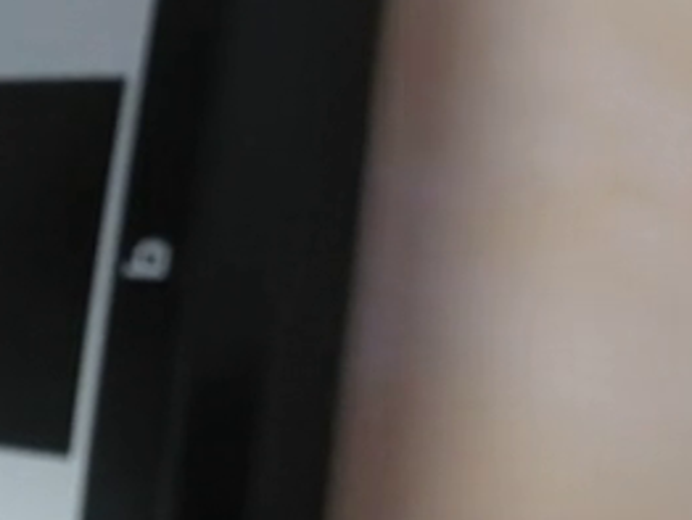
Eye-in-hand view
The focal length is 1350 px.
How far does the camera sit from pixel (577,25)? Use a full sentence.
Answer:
The depth at pixel (577,25) is 114 mm.
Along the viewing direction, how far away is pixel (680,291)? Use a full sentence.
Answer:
From where the picture was taken, pixel (680,291) is about 106 mm away.
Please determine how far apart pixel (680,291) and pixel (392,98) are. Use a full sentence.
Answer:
The distance from pixel (680,291) to pixel (392,98) is 31 mm.
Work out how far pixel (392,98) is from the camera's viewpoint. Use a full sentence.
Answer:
Pixel (392,98) is at a depth of 119 mm.
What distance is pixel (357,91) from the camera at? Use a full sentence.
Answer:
The estimated depth of pixel (357,91) from the camera is 115 mm.
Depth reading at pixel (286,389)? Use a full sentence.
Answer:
From where the picture was taken, pixel (286,389) is about 107 mm away.
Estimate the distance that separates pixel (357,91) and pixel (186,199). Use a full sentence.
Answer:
A string stretched from pixel (357,91) to pixel (186,199) would measure 18 mm.
